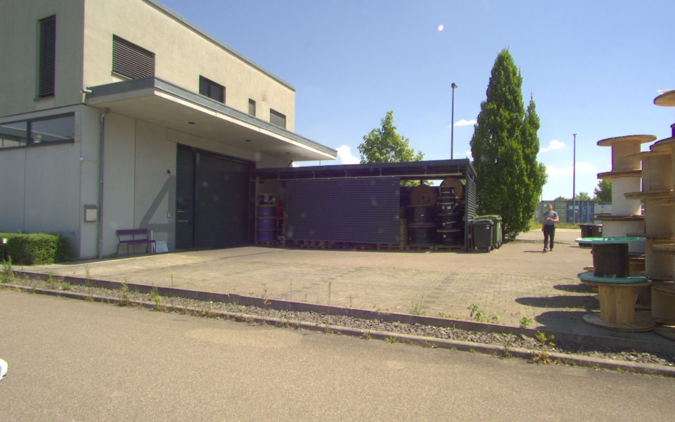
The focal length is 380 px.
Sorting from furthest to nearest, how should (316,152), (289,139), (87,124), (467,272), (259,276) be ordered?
(316,152)
(289,139)
(87,124)
(467,272)
(259,276)

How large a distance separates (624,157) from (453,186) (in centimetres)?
937

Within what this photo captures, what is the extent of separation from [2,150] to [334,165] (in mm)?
12467

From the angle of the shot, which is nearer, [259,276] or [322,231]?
[259,276]

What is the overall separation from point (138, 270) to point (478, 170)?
15.5 m

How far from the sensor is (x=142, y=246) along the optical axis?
13.8 metres

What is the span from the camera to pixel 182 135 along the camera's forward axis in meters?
15.4

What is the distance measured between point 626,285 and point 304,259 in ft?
30.3

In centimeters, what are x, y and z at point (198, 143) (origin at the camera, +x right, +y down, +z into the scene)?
(-593, -276, 1620)

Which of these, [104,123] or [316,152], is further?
[316,152]

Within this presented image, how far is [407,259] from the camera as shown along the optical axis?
41.5 feet

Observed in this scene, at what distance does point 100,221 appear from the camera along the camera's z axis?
1238 cm

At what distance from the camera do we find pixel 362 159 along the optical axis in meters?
27.0

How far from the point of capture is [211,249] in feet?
53.2

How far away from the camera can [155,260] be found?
39.1 ft

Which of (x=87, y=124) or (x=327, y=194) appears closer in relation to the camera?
(x=87, y=124)

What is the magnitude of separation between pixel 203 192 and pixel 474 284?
42.5 ft

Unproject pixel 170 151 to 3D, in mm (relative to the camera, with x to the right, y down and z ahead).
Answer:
(-6545, -2233, 14939)

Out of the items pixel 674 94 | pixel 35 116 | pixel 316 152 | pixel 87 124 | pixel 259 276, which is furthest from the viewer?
pixel 316 152

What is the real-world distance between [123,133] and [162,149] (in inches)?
63.4

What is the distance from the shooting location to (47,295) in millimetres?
7778

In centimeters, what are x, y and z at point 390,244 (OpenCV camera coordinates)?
(232, 144, 1654)

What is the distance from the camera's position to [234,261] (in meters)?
11.9
